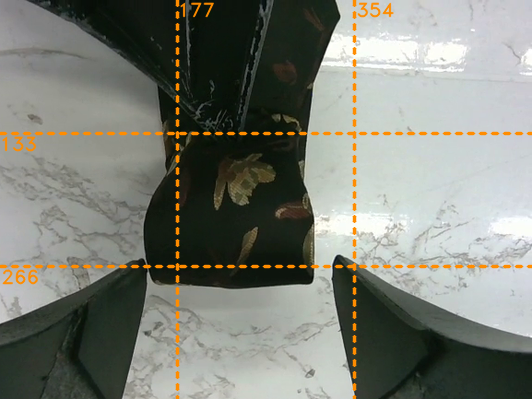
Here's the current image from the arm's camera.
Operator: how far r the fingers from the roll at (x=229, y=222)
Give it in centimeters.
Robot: 2.7
